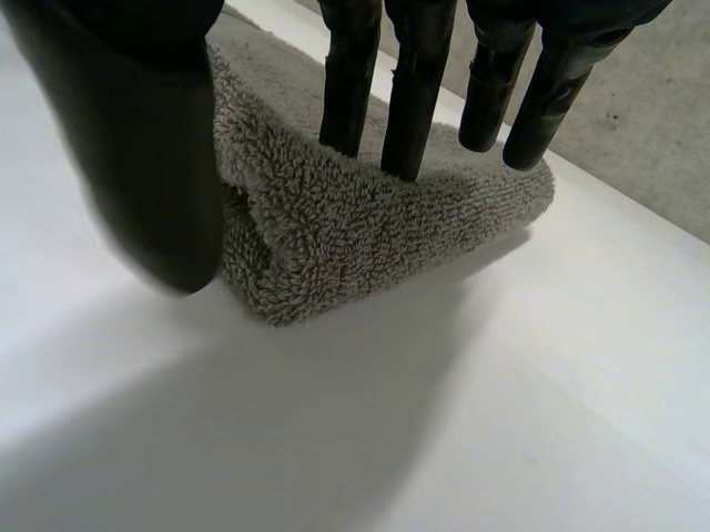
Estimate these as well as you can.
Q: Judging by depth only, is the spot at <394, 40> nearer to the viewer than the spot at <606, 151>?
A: no
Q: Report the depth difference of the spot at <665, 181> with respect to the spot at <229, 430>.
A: 45.2 centimeters
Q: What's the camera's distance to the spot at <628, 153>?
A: 59.0 centimeters
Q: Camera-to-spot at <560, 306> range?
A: 23.3 centimeters
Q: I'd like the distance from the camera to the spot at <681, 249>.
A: 45.5 centimeters
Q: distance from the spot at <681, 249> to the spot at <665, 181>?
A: 16.9 centimeters
